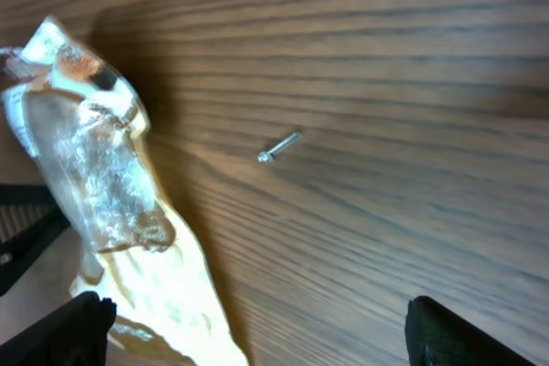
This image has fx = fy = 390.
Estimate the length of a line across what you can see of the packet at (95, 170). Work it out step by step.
True size ≈ 20.7 cm
Edges: (38, 29), (172, 359)
Size in the image = √((172 − 38)² + (359 − 29)²) = 356 px
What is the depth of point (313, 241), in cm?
17.9
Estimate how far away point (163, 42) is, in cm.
18.9
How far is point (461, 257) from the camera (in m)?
0.144
